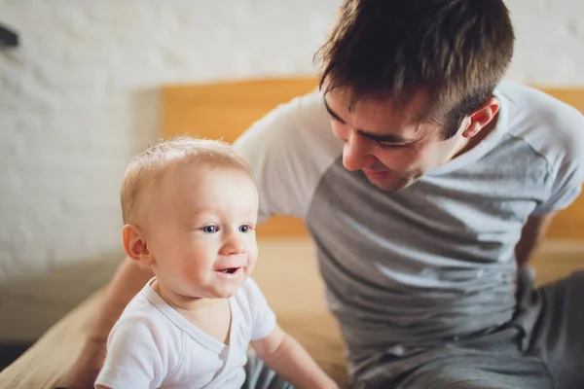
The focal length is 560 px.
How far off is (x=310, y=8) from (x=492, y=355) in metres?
1.04

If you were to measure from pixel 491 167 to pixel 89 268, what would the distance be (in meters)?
1.25

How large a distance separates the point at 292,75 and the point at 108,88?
52cm

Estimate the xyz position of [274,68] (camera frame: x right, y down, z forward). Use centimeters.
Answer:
(-5, -35, 158)

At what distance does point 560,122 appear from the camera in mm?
882

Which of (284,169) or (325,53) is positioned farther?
(284,169)

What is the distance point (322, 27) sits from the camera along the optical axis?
1.55 meters

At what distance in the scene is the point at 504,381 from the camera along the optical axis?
0.80m

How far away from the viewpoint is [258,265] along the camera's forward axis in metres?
1.35

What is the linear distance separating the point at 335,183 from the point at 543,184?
33 cm

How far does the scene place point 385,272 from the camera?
0.89 meters

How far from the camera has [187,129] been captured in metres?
1.52

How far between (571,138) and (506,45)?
25 cm

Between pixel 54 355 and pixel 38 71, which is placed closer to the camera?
pixel 54 355

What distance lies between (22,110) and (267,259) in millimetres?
826

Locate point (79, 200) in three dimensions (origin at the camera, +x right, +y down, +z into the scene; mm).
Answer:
(-620, 18, 1638)

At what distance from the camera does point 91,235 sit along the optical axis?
1649 mm

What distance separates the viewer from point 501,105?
86 centimetres

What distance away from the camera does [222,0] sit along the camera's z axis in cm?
154

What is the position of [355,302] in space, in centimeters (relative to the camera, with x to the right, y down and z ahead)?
(11, 18, 94)

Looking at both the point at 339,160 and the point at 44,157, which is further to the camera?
the point at 44,157

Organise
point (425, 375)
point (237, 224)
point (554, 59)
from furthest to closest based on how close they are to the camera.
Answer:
point (554, 59)
point (425, 375)
point (237, 224)

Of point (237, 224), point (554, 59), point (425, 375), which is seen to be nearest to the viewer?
point (237, 224)
